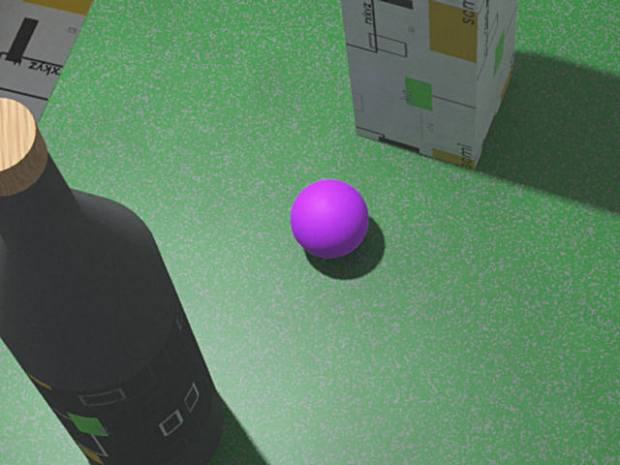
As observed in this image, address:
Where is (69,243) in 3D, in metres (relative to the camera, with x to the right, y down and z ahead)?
(-0.092, 0.004, 0.562)

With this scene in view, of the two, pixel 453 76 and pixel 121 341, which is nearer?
pixel 121 341

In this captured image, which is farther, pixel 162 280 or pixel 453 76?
pixel 453 76

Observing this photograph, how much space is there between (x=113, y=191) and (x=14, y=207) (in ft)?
1.038

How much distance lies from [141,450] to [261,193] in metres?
0.190

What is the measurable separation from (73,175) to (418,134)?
200 mm

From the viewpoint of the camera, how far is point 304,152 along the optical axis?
844 mm

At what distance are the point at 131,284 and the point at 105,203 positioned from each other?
0.035m

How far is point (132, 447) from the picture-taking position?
27.35 inches

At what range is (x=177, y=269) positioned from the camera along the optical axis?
0.817 m

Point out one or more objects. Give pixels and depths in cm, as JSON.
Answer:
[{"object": "ball", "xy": [328, 218], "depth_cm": 77.8}]

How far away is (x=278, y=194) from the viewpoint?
833 mm

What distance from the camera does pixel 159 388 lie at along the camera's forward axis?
0.656 meters

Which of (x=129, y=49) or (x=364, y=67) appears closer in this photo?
(x=364, y=67)

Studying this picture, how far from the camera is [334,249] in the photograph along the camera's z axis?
0.786 metres

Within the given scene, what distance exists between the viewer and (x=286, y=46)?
0.877m

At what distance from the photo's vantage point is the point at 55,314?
57.9 centimetres

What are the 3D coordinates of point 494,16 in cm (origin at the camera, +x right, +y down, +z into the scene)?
(9.2, -10.8, 73.9)
